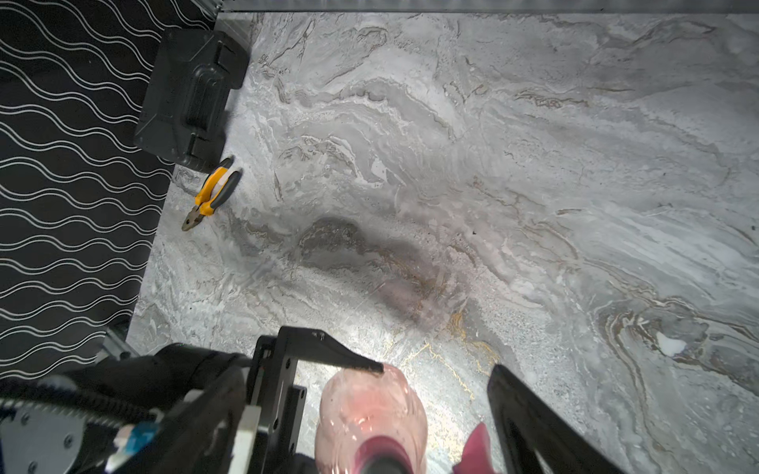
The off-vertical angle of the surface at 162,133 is 88 deg.
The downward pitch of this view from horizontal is 70 deg.
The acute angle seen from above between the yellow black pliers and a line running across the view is 46 deg.
